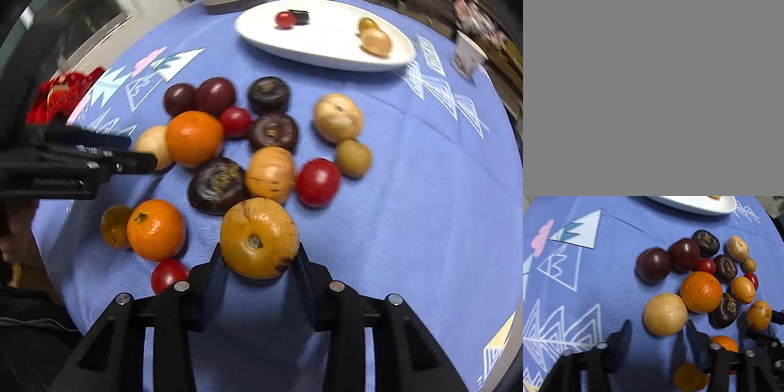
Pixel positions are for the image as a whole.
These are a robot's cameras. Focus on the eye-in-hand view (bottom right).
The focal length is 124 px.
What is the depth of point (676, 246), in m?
0.13
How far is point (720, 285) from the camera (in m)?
0.12
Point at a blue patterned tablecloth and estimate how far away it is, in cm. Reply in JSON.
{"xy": [610, 254], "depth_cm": 14.8}
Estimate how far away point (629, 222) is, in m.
0.16
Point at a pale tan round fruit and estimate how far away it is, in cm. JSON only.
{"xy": [665, 313], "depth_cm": 11.1}
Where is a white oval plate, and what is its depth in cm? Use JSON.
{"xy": [678, 197], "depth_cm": 19.1}
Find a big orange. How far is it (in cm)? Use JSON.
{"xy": [701, 292], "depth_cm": 11.2}
